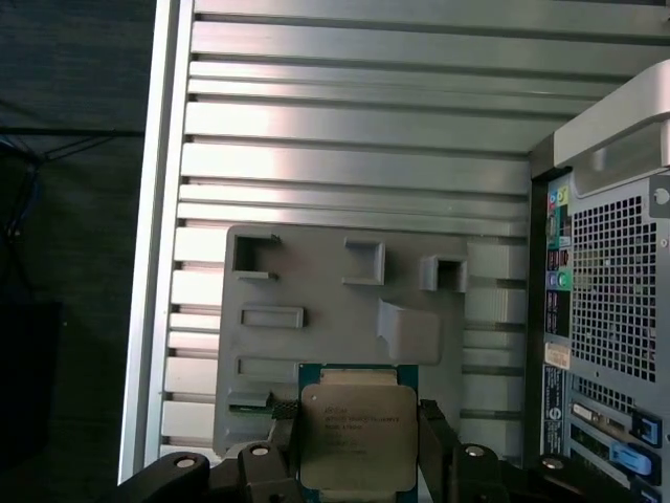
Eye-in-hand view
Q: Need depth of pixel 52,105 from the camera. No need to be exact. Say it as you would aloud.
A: One hundred twenty-eight centimetres.
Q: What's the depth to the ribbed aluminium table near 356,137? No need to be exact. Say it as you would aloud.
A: Thirty-nine centimetres.
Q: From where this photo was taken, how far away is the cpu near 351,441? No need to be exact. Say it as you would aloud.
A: Fifteen centimetres.
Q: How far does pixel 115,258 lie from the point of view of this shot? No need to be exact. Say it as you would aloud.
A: One hundred twenty-three centimetres.
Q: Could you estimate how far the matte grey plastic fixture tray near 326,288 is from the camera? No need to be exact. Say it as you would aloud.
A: Thirty-seven centimetres.
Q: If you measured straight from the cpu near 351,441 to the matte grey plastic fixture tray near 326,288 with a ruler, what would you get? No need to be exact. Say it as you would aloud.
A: Twenty-three centimetres.
